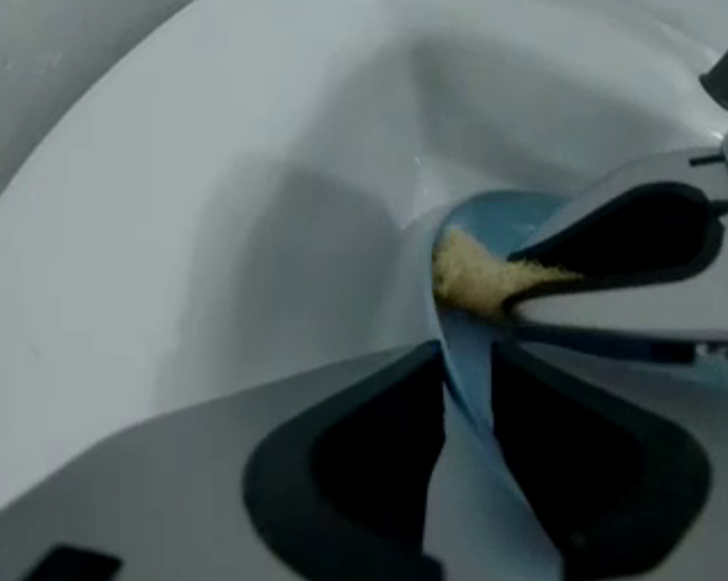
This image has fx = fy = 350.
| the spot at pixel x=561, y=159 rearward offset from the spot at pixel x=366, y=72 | 6.0 centimetres |
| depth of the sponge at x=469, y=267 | 14.8 centimetres |
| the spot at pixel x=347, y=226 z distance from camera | 17.2 centimetres |
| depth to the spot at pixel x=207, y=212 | 11.0 centimetres |
